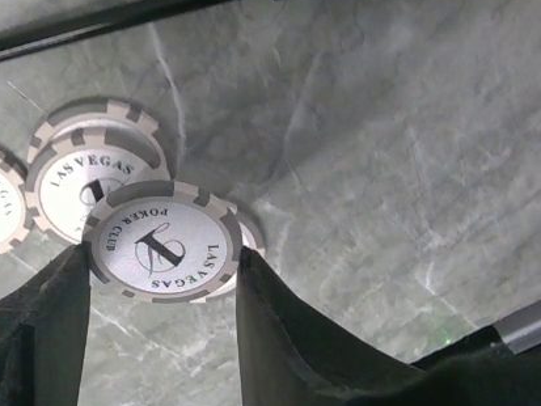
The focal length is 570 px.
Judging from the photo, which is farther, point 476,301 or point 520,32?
point 476,301

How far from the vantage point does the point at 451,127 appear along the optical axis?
159mm

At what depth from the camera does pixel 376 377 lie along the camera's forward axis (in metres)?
0.041

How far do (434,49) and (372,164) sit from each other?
0.034 metres

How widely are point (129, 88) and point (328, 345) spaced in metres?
0.084

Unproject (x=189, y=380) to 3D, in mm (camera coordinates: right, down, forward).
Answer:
(-31, 65, 209)

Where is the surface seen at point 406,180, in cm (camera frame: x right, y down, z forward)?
(3.7, -0.7, 16.7)

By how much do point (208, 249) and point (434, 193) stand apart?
0.223ft

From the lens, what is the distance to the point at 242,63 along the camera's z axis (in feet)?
0.457

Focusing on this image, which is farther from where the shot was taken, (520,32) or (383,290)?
(383,290)

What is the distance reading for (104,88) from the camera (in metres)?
0.137

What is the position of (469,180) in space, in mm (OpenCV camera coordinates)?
(55, -7, 171)

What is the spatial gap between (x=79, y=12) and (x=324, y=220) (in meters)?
0.090

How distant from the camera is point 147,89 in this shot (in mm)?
139

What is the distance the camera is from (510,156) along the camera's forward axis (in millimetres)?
168

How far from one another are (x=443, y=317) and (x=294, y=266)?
2.32 inches

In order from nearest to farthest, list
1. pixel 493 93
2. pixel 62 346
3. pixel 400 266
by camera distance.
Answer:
pixel 62 346, pixel 493 93, pixel 400 266

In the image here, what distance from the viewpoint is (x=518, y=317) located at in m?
0.210

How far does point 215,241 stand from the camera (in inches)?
5.92

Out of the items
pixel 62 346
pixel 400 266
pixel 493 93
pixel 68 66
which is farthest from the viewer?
pixel 400 266

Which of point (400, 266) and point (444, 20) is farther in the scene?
point (400, 266)

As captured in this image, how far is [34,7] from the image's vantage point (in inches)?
4.84

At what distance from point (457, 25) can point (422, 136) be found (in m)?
0.030
